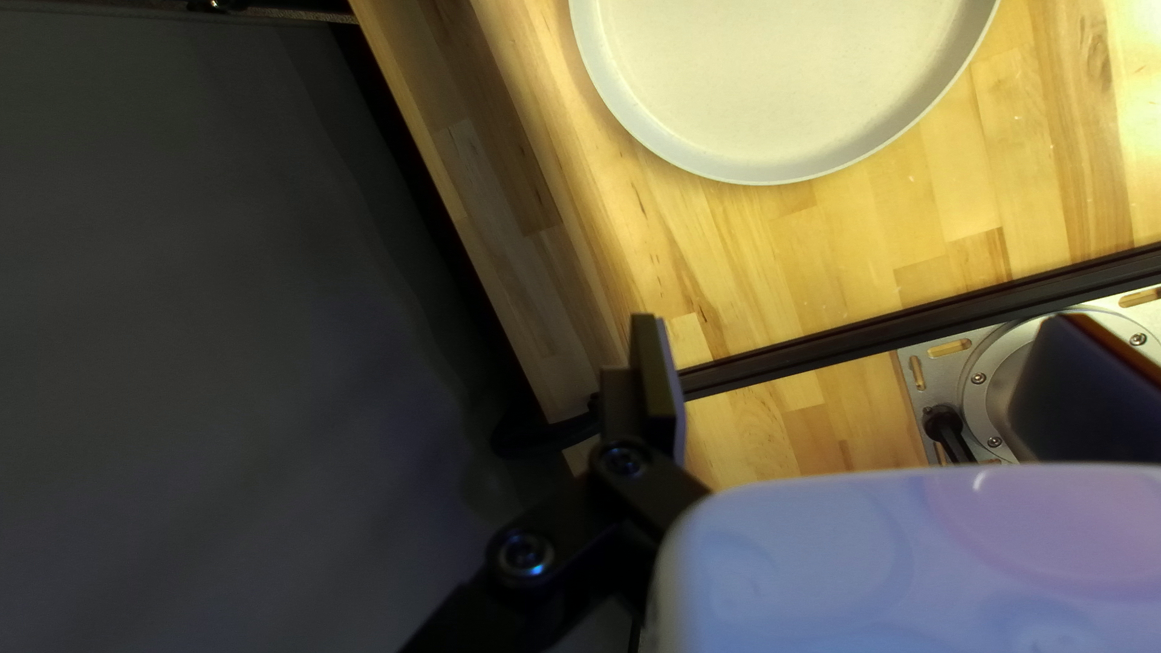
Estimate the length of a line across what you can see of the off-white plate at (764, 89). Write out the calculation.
True span ≈ 21.4 cm
Edges: (598, 92), (944, 92)
Span in pixels = 944 - 598 = 346 px
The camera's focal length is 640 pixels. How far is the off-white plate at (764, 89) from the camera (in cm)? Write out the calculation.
Distance from the camera = focal length · true span / span in pixels = 640 · 21.4 / 346 = 39.6 cm
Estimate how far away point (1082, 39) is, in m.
0.375
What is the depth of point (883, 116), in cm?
41.0
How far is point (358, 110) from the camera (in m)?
0.627
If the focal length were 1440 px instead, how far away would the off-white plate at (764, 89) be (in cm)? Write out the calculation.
Distance from the camera = focal length · true span / span in pixels = 1440 · 21.4 / 346 = 89.1 cm
